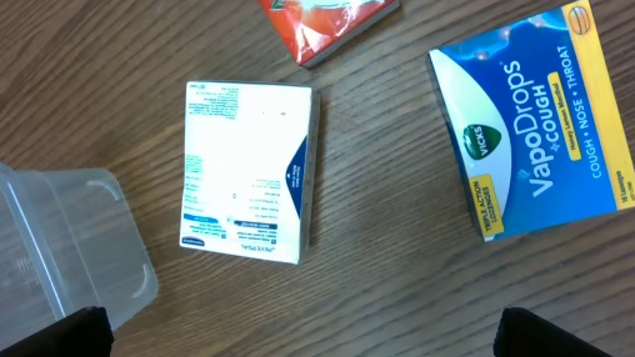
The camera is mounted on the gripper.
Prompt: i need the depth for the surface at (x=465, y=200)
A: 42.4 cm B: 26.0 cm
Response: B

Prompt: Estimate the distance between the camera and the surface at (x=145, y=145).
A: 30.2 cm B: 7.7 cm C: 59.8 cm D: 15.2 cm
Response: A

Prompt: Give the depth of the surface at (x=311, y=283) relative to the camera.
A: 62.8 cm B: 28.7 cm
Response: B

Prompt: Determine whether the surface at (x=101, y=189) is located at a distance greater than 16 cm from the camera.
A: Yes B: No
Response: A

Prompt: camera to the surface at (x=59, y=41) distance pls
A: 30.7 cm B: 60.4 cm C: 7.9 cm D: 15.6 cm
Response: A

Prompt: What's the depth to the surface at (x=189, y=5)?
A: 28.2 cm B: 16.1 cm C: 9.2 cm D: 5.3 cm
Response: A

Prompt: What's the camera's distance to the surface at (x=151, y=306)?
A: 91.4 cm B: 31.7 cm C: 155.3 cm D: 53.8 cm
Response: B

